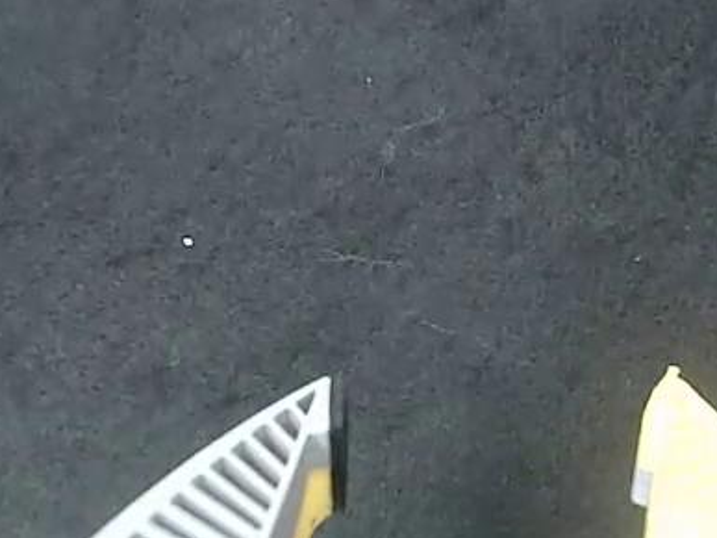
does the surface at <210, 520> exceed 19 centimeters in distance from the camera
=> no
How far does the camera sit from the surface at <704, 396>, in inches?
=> In this image, the depth of the surface at <704, 396> is roughly 7 inches.
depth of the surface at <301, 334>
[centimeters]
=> The camera sees the surface at <301, 334> at a depth of 19 centimeters.
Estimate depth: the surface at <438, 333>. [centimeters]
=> Measured from the camera, the surface at <438, 333> is 19 centimeters away.
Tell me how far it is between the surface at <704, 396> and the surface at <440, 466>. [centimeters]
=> The Euclidean distance from the surface at <704, 396> to the surface at <440, 466> measures 6 centimeters.
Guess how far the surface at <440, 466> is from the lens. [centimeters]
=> The surface at <440, 466> sits 18 centimeters from the camera.
